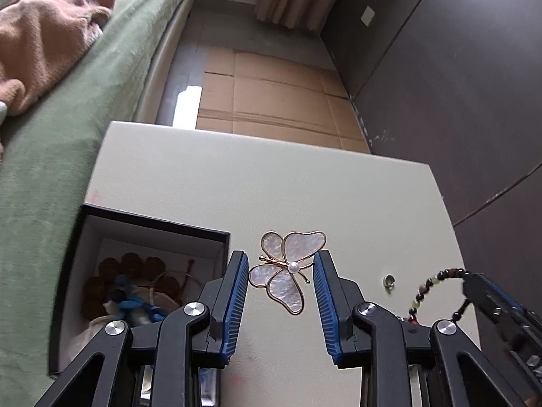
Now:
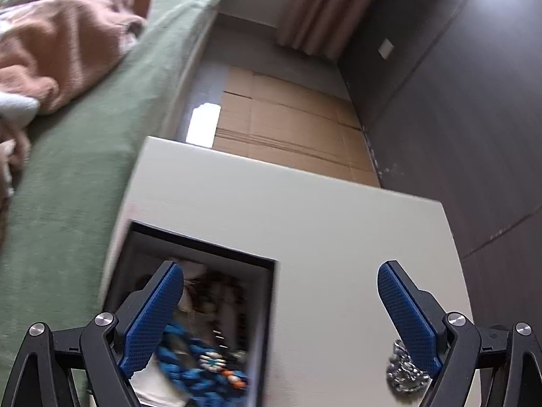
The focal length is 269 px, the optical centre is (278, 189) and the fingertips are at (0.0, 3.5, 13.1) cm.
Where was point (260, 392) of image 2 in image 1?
[218, 375]
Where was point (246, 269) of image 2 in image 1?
[204, 244]
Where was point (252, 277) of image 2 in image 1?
[214, 252]
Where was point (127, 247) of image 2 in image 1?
[81, 231]
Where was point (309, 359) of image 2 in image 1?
[283, 339]
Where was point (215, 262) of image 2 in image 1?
[174, 239]
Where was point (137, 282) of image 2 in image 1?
[101, 267]
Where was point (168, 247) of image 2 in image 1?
[126, 228]
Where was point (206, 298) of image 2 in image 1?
[170, 276]
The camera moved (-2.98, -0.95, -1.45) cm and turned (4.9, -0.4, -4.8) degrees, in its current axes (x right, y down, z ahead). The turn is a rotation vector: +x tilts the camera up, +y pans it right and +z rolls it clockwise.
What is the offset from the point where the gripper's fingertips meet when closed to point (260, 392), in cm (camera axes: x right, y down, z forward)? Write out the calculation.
Match in image 1: (218, 375)
Lens distortion: too large to triangulate
Depth ≈ 12.5 cm
Right of the camera ≈ -1.1 cm
Down from the camera ≈ 12.0 cm
Offset = (right, down, depth) − fingertips = (-1.1, 12.0, 12.5) − (0.0, 3.5, 13.1) = (-1.1, 8.5, -0.6) cm
If I closed now, would that point be between the fingertips? no
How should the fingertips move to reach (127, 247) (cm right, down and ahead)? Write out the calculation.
Match in image 1: (81, 231)
Lens distortion: too large to triangulate
Depth ≈ 14.9 cm
Right of the camera ≈ -9.6 cm
Down from the camera ≈ 3.7 cm
Offset = (right, down, depth) − fingertips = (-9.6, 3.7, 14.9) − (0.0, 3.5, 13.1) = (-9.6, 0.2, 1.8) cm
If I closed now, would that point be between the fingertips? no
